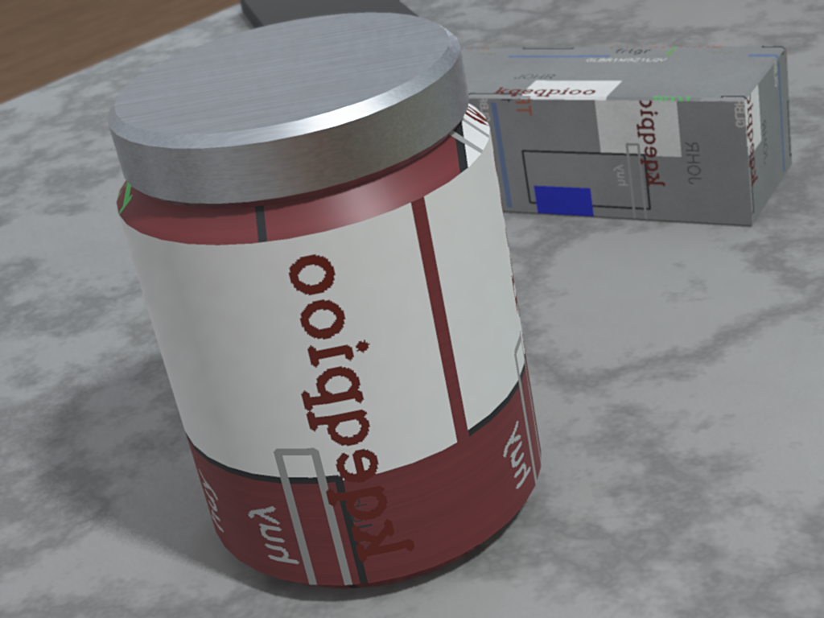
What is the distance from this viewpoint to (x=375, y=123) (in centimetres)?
24.4

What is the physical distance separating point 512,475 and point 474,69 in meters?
0.202

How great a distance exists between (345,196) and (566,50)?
228 mm

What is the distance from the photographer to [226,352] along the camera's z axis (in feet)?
0.858

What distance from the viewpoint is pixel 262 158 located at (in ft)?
0.793

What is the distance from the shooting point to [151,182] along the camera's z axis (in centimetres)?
25.5

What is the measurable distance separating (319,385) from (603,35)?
0.377 meters

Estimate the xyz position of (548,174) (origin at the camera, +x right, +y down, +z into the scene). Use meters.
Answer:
(0.044, -0.043, 0.434)

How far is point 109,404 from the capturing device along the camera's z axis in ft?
1.255

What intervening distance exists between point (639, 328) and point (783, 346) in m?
0.040

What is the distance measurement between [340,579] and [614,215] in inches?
7.39

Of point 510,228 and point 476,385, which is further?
point 510,228

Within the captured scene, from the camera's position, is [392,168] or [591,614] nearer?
[392,168]

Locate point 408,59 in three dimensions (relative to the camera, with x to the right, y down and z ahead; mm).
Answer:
(-1, -48, 261)

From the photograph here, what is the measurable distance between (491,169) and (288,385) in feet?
0.196

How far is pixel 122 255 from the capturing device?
0.475m

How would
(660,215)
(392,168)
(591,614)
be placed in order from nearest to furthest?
(392,168) → (591,614) → (660,215)

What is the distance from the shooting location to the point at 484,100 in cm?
43.1

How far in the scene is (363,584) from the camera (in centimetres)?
28.5

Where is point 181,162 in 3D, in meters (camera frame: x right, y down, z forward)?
(-0.042, -0.027, 0.246)

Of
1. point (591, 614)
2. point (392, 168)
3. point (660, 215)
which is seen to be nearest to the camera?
point (392, 168)

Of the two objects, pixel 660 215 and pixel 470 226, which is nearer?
pixel 470 226

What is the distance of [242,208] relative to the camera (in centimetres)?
24.9
